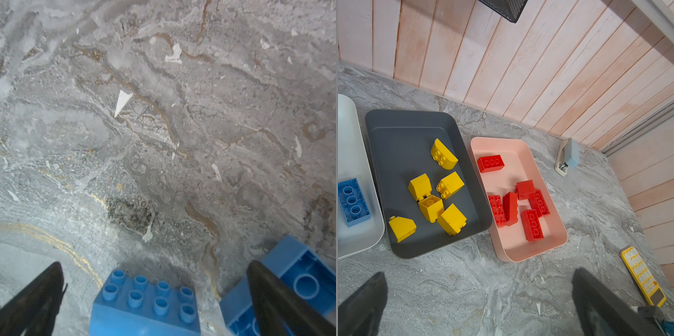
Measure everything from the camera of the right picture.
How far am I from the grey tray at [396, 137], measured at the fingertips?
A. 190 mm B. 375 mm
B
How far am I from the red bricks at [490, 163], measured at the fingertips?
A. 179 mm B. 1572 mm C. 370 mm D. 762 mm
C
